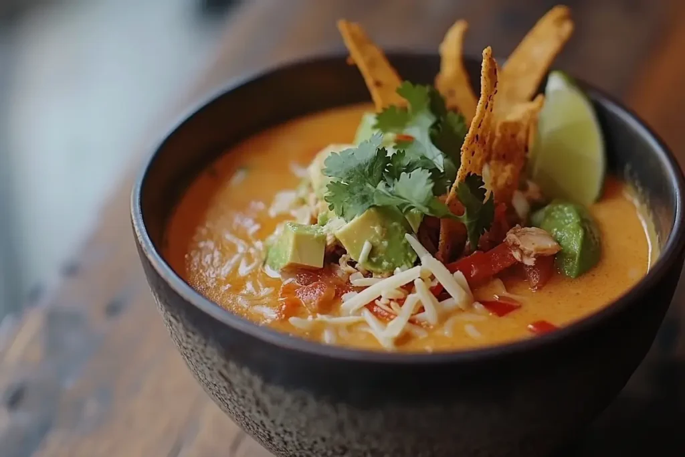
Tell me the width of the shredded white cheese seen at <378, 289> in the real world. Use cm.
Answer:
~0.4 centimeters.
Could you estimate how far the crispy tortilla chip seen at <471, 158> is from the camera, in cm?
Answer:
~35.1 centimeters.
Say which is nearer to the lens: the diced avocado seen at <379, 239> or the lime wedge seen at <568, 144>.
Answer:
The diced avocado.
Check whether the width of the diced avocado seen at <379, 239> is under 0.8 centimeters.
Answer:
No.
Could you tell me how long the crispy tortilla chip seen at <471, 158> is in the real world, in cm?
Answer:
~6.1 centimeters.
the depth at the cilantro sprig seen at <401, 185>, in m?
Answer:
~0.347 meters.
